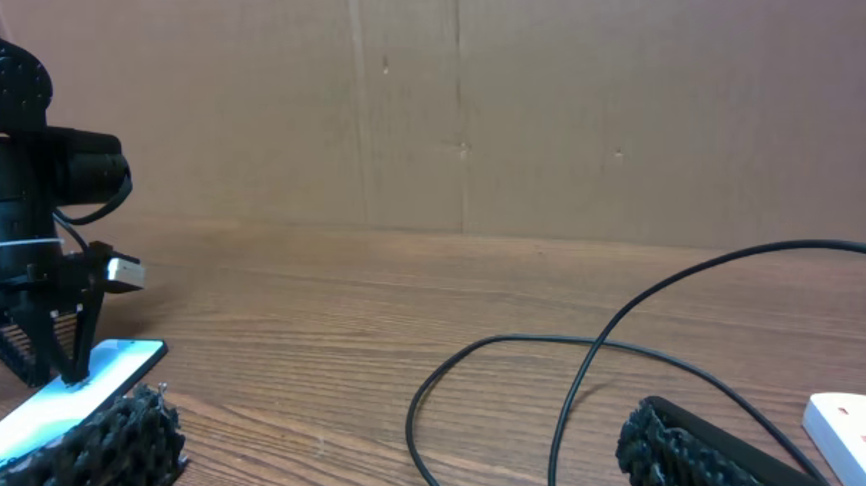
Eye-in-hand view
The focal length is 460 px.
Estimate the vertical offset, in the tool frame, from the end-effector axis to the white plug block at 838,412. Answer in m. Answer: Move the gripper 0.14 metres down.
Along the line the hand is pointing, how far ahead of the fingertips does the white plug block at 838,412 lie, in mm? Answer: 148 millimetres from the fingertips.
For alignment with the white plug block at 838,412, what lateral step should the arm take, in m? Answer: About 0.27 metres to the right, I think.
